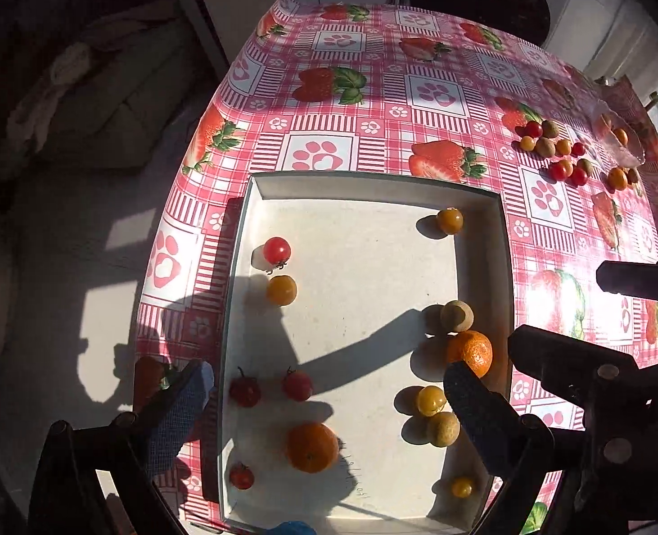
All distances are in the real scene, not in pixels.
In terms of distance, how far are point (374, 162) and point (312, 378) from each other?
0.203 metres

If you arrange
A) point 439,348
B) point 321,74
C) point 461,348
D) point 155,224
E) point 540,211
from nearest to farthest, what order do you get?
point 461,348, point 439,348, point 540,211, point 321,74, point 155,224

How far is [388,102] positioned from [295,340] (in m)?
0.273

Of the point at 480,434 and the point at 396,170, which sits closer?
the point at 480,434

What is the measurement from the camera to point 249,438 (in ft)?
0.627

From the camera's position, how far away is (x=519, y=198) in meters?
0.237

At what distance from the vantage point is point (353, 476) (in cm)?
17.9

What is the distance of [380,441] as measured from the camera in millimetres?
186

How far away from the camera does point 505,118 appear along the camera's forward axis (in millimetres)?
266

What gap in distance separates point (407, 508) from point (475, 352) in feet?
0.500

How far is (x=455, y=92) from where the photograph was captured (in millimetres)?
278

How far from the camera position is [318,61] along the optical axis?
12.00 inches

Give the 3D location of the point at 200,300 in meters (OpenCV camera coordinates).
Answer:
(-0.111, 0.027, 0.221)

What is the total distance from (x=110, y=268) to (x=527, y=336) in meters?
1.235

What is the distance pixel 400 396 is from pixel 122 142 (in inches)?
41.92

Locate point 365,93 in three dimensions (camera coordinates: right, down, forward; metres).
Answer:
(0.043, -0.205, 0.280)

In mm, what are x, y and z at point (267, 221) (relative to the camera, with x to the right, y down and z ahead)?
(-55, -41, 241)

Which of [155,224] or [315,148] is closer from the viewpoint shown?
[315,148]

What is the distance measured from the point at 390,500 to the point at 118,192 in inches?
54.11

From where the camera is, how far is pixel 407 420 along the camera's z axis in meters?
0.189

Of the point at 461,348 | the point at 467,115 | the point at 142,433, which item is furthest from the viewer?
the point at 467,115

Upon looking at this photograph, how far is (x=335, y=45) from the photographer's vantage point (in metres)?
0.317
